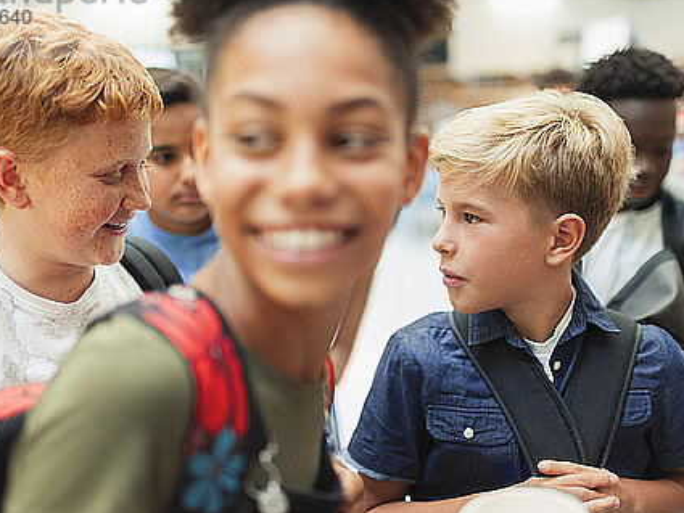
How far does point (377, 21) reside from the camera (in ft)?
2.66

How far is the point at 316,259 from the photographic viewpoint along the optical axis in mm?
789

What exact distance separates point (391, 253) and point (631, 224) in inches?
257

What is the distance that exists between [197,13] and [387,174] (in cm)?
24

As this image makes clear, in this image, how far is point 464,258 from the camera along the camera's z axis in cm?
149

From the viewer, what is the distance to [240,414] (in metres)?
0.73

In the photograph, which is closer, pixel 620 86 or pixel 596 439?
pixel 596 439

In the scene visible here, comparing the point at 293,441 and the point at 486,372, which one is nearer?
the point at 293,441

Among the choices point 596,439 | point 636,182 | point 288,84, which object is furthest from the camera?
point 636,182

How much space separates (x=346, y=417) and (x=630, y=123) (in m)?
2.22

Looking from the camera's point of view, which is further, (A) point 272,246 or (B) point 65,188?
(B) point 65,188

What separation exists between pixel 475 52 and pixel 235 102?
1433 cm

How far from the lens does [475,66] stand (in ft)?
47.9

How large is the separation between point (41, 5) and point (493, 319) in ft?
9.65

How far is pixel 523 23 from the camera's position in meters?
14.7

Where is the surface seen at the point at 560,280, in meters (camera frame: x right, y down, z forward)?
(0.38, 0.04, 1.52)

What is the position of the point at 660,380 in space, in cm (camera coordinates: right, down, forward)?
(52, 20, 143)

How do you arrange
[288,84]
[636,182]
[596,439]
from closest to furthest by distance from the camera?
[288,84] < [596,439] < [636,182]

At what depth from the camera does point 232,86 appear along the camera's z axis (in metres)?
0.78

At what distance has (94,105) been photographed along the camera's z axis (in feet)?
4.60

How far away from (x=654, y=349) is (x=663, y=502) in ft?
0.81

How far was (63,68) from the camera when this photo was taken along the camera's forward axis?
1398 millimetres

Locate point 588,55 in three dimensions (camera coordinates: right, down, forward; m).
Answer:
(2.87, -2.35, 10.23)
